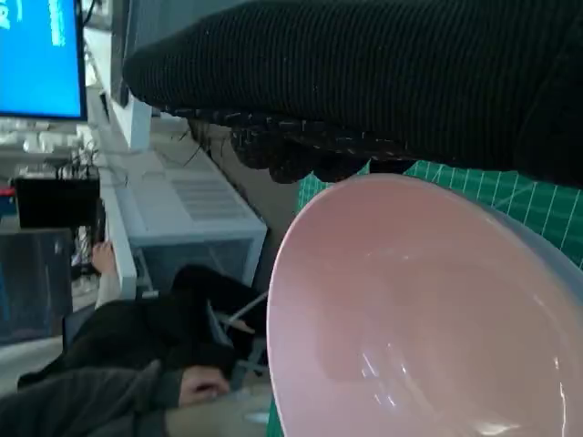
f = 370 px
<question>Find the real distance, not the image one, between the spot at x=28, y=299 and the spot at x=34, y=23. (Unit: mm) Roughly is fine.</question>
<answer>1355 mm</answer>
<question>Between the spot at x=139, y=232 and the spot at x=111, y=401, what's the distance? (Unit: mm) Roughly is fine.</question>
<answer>1214 mm</answer>
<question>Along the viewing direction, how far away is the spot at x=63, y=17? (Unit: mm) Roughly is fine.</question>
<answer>991 mm</answer>
